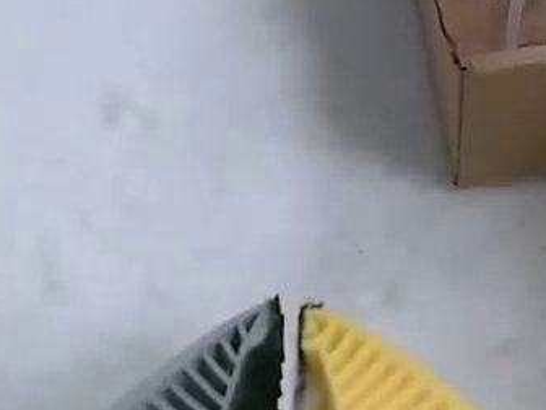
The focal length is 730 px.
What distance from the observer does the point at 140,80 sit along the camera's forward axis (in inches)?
9.19

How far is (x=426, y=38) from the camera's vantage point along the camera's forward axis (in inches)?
8.35

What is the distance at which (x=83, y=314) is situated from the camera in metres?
0.20

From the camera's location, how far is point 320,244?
7.66 inches

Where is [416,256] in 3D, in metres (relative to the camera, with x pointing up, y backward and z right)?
(-0.013, -0.188, 0.037)

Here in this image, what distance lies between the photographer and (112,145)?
8.79 inches

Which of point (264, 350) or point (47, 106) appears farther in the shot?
point (47, 106)

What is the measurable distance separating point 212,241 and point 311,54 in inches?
2.66

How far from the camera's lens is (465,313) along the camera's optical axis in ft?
0.58

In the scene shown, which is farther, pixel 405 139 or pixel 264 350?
pixel 405 139

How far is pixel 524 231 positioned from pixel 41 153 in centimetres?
14.2

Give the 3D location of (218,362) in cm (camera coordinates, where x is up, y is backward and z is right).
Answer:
(-2.5, -11.9, -0.9)

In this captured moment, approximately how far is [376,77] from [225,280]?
0.08 metres

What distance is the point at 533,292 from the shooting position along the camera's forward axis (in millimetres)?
177

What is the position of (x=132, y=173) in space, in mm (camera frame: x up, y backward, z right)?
(9, -217, -41)

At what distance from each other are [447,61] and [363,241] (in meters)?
0.05

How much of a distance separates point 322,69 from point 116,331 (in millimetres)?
96

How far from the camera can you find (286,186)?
0.20 meters

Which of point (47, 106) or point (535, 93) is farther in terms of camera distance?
point (47, 106)

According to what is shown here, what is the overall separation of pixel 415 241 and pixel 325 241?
2.4 cm

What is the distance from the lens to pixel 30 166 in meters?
0.23
